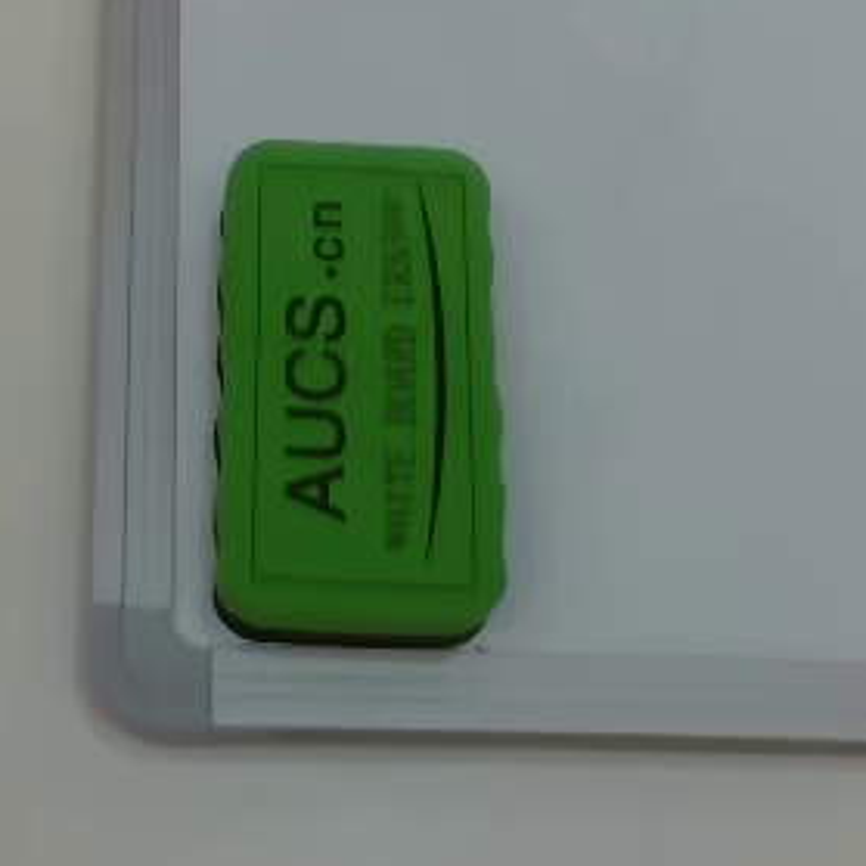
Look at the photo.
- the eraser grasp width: 5.6 cm
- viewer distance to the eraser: 38.5 cm
